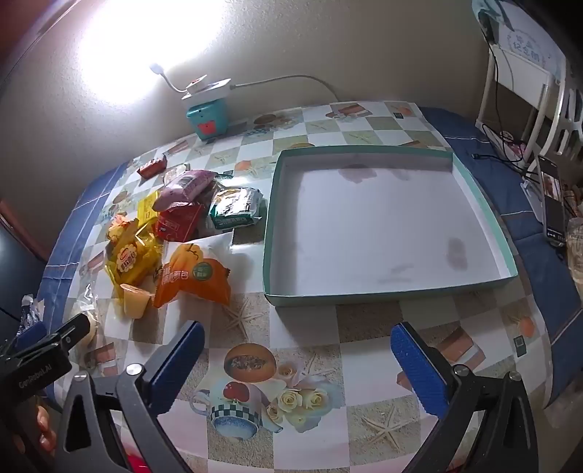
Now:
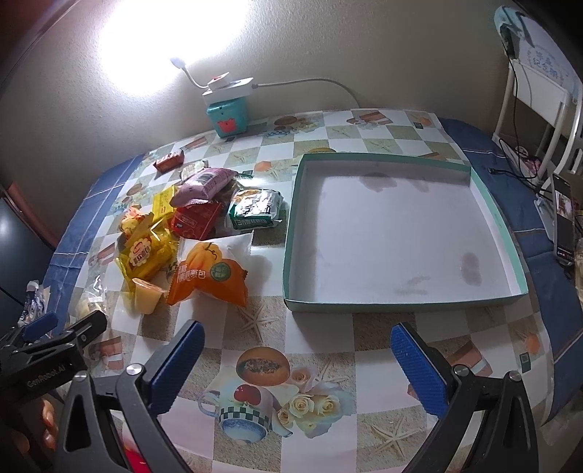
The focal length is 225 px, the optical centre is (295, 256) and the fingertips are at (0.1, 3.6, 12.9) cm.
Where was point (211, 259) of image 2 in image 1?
[193, 259]
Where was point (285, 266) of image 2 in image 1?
[265, 262]
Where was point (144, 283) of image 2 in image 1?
[131, 288]
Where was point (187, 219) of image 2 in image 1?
[170, 222]
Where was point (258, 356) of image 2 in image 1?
[244, 353]
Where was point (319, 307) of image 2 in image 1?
[302, 300]
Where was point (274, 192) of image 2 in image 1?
[253, 190]
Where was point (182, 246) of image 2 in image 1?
[166, 249]
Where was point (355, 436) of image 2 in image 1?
[346, 429]
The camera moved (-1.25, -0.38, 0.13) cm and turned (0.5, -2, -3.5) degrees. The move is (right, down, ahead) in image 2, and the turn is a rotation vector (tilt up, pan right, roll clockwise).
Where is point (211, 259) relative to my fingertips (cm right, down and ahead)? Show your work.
In image 1: (193, 259)
Lens distortion: small
With the camera's turn undone = (193, 259) rotated by (-0.5, 2, 3.5) degrees = (202, 255)
Disparity in x = 202 - 211 = -9 px, too small to triangulate
Depth by eye ≈ 21.5 cm
Right of the camera ≈ -8.4 cm
Down from the camera ≈ 0.3 cm
Offset = (right, down, depth) - fingertips = (-8.4, 0.3, 21.5) - (0.1, 3.6, 12.9) = (-8.5, -3.3, 8.6) cm
Between the fingers? no
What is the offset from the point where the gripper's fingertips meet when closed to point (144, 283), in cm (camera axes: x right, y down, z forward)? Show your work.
In image 1: (131, 288)
Lens distortion: too large to triangulate
Depth by eye ≈ 22.2 cm
Right of the camera ≈ -18.0 cm
Down from the camera ≈ 3.2 cm
Offset = (right, down, depth) - fingertips = (-18.0, 3.2, 22.2) - (0.1, 3.6, 12.9) = (-18.1, -0.4, 9.3) cm
Between the fingers? no
